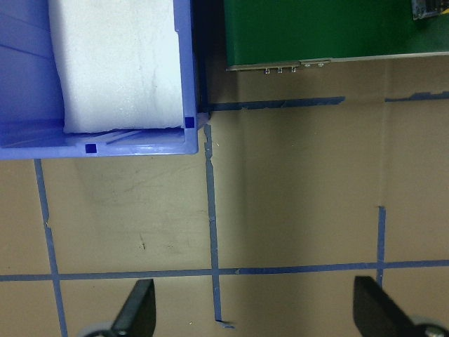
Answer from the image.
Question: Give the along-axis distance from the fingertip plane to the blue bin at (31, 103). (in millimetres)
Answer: 211 mm

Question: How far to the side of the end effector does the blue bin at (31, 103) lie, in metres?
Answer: left: 0.229 m

